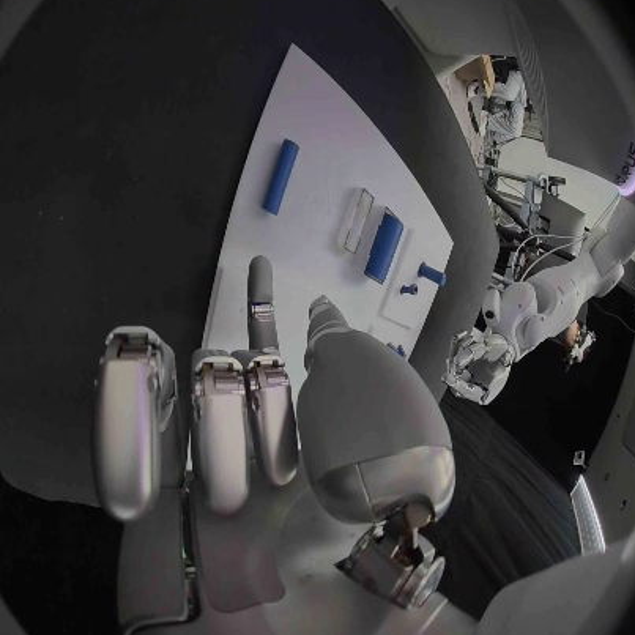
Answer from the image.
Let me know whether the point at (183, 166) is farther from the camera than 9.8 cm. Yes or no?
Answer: Yes
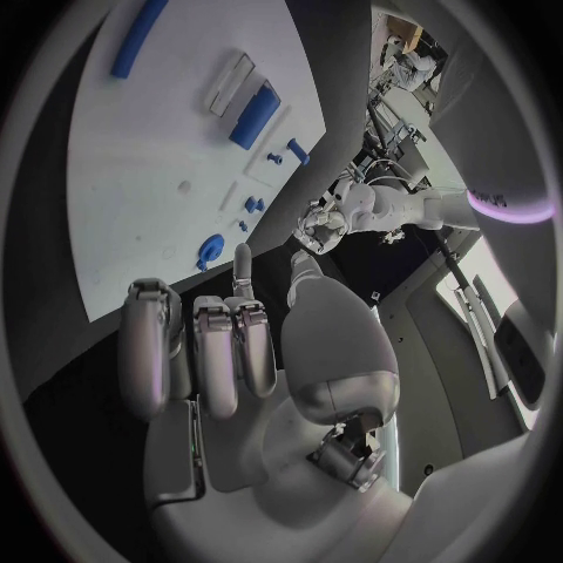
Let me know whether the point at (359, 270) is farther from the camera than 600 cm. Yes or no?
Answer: No
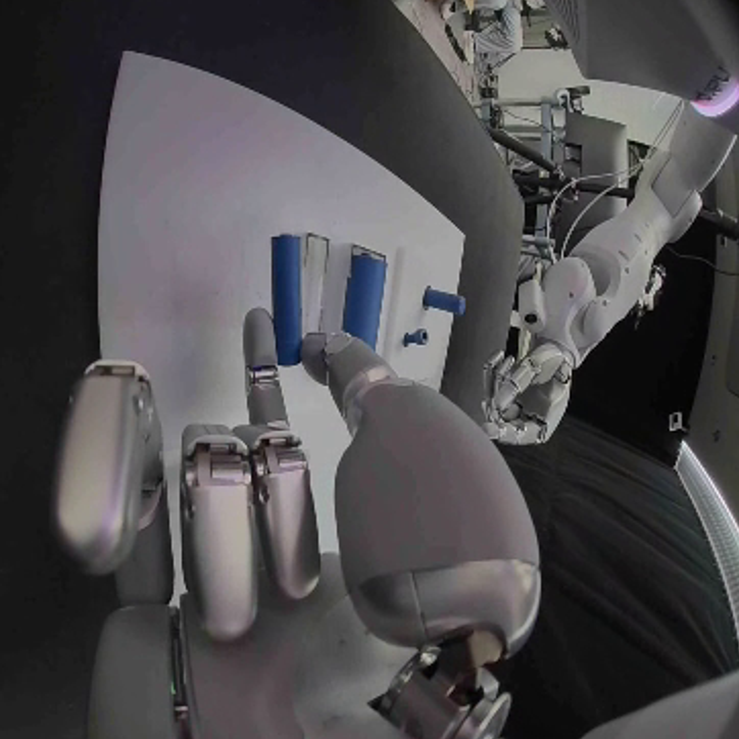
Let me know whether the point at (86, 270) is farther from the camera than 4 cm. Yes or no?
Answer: Yes
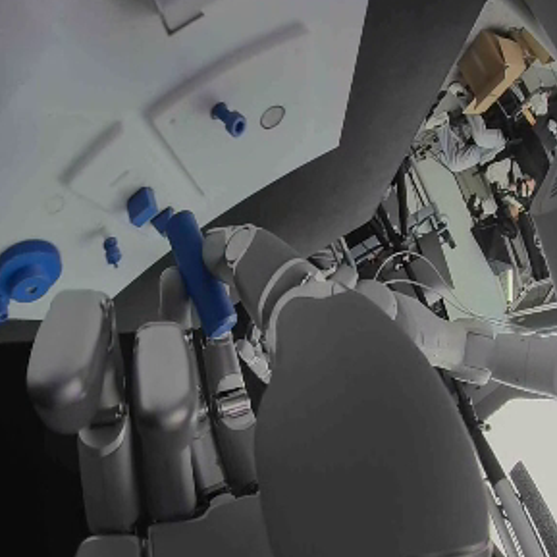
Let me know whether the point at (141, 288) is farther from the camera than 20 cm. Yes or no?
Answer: Yes
